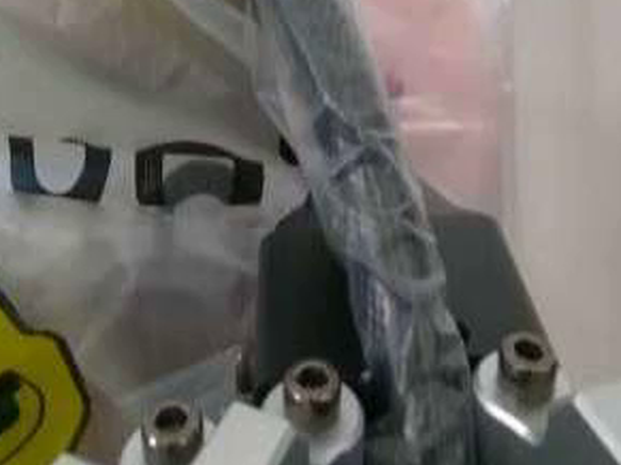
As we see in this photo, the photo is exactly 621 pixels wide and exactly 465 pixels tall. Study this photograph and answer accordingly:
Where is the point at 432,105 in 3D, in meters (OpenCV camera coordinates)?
(0.062, -0.049, 0.357)

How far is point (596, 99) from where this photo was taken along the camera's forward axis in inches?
16.28

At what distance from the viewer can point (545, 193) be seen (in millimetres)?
438

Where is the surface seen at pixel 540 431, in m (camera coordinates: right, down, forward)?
(0.029, 0.019, 0.090)

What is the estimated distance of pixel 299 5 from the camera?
0.357 feet

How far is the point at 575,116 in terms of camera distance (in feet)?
1.37

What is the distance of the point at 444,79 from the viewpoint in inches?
13.85

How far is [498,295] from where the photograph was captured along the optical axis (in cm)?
10.9

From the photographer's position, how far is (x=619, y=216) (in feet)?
1.44

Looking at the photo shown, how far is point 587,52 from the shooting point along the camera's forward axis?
40.4 cm

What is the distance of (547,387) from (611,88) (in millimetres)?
357

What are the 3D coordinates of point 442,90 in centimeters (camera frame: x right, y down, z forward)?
(6.7, -5.4, 35.4)

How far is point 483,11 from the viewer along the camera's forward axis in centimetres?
33.7
